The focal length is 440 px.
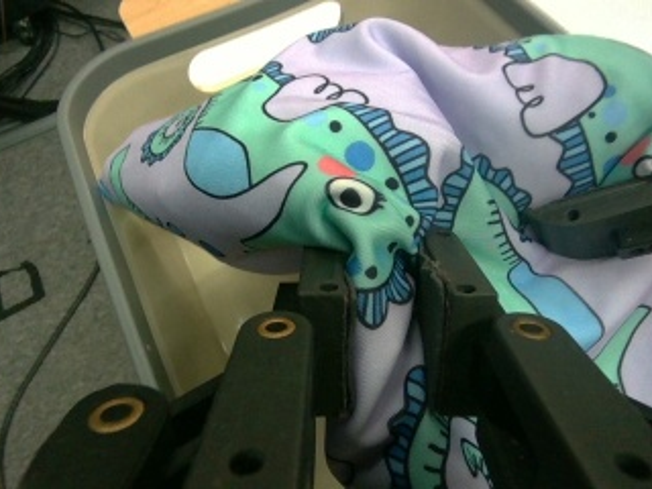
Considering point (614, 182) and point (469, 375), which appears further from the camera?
point (614, 182)

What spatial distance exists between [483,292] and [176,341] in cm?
11.3

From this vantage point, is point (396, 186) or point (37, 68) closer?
point (396, 186)

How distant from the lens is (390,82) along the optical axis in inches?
3.80

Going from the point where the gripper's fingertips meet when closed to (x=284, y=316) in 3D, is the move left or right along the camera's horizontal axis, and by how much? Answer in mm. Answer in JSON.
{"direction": "left", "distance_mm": 19}

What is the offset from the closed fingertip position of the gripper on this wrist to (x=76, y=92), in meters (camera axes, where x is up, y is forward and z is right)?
(0.070, 0.071, -0.115)

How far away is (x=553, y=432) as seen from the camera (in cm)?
5.0

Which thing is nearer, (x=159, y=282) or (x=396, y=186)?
(x=396, y=186)

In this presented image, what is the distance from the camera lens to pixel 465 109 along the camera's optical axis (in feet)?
0.320

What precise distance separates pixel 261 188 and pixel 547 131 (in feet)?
0.234

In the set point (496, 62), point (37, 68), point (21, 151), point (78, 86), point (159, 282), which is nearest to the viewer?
point (496, 62)

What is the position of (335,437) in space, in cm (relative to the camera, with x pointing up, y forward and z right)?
(-3.6, 8.3, 0.2)

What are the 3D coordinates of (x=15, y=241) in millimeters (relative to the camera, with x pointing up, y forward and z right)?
(7, 1049, -730)

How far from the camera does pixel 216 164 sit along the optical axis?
87mm

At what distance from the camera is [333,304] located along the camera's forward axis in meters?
0.076

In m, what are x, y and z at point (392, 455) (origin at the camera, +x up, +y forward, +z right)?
(-0.041, 0.085, 0.013)

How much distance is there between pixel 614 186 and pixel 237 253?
0.295 feet

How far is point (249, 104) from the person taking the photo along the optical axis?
0.091 m

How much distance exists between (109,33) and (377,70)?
1.490 meters

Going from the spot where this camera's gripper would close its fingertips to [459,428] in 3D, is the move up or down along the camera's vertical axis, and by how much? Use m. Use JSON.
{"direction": "down", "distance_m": 0.027}

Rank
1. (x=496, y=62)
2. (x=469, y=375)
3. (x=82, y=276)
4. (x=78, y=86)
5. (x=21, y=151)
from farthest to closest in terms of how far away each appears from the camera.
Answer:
(x=21, y=151), (x=82, y=276), (x=78, y=86), (x=496, y=62), (x=469, y=375)

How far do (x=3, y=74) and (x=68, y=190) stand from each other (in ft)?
1.338

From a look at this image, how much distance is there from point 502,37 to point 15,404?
1070 millimetres

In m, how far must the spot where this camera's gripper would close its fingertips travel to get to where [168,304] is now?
0.086

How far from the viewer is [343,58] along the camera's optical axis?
10.0cm

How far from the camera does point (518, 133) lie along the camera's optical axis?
10.8 centimetres

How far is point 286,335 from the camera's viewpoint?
69 mm
